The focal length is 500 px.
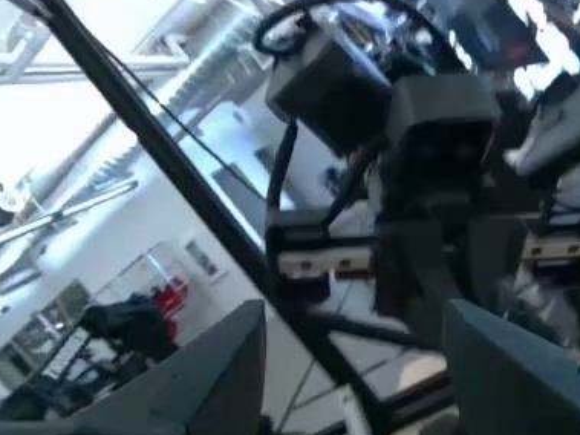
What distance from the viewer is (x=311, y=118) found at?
0.963ft

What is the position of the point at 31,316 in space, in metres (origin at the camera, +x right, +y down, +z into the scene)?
(-2.442, 0.938, 4.773)

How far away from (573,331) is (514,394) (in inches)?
26.51

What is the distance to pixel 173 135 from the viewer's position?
729 millimetres

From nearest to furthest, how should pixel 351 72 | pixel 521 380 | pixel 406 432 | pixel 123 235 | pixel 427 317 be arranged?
1. pixel 521 380
2. pixel 427 317
3. pixel 351 72
4. pixel 406 432
5. pixel 123 235

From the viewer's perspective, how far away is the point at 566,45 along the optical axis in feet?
4.345

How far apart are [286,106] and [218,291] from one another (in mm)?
5248

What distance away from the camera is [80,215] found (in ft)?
16.510

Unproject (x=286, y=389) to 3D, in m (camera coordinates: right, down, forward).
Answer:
(-0.018, 1.299, 3.707)

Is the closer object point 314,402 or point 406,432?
point 406,432

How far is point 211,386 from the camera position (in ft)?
0.217

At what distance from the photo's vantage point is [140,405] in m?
0.061

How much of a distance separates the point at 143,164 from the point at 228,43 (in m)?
1.492

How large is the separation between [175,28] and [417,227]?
510.2 centimetres

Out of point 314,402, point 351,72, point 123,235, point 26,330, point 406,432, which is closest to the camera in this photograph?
point 351,72

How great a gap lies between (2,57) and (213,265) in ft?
9.634

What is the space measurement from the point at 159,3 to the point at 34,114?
4.483 ft

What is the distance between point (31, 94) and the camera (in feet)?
12.351

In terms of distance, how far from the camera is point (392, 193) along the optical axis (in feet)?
0.827

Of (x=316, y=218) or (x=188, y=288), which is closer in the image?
(x=316, y=218)

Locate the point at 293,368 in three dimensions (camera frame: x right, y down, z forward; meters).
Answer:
(0.030, 1.232, 4.022)

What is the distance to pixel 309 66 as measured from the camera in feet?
0.918

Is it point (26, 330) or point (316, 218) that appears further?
point (26, 330)
